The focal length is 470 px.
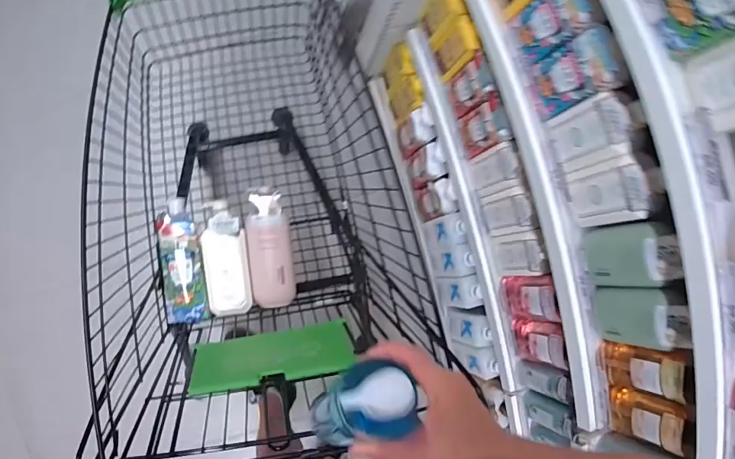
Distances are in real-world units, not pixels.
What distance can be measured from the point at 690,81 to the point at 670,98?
42 millimetres

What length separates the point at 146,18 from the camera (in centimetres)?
72.6

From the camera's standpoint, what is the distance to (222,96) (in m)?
0.927

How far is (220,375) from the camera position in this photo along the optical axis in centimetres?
66.0

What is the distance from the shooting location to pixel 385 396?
1.053 ft

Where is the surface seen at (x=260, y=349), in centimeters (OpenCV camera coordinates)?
(-16.9, 18.8, 71.0)

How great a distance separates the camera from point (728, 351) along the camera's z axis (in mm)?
404

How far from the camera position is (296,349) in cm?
69.8

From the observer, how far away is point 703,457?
0.403m

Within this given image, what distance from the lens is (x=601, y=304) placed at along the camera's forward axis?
0.650 m

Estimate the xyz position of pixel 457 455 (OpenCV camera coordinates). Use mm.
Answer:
(73, 176, 334)

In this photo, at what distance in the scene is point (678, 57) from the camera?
1.350 feet

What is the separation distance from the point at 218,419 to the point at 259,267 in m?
0.421

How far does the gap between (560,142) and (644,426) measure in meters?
0.449

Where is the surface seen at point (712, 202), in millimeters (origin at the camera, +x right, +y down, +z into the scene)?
(372, -44, 405)
